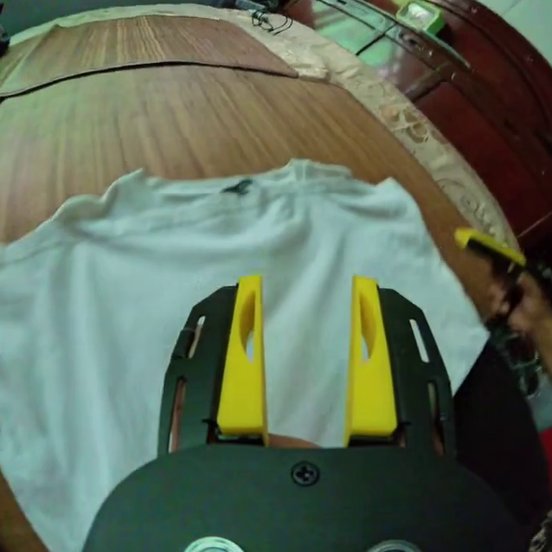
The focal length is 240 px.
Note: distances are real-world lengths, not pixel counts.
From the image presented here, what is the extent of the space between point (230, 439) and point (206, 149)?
379 millimetres

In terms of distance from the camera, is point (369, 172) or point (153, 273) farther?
point (369, 172)

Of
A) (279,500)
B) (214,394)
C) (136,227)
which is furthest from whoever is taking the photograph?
(136,227)

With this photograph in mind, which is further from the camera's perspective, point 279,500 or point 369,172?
point 369,172

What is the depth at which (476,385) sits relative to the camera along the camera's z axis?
32.8 centimetres

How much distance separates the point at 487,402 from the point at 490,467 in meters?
0.123

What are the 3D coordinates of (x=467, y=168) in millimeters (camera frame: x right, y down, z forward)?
(658, -389, 641)

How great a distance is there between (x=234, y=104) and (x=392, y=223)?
0.390 metres

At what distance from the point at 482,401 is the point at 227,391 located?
491 millimetres

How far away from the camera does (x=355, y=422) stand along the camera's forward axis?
0.060m

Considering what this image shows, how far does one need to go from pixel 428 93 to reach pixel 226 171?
0.936m

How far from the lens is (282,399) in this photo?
0.698 feet

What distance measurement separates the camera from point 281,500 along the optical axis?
40mm

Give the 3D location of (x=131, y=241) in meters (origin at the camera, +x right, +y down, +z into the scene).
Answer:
(-0.150, -0.036, 0.232)

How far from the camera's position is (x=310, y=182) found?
14.20 inches

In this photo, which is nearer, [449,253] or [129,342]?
[129,342]

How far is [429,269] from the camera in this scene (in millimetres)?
379

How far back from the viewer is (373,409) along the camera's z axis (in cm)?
6.2

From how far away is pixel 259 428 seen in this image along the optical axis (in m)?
0.061

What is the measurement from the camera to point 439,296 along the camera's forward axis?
1.165 ft

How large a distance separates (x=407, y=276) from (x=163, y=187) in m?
0.369

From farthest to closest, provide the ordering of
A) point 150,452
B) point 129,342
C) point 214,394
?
point 129,342
point 150,452
point 214,394

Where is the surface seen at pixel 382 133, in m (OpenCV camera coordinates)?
(0.318, -0.444, 0.636)
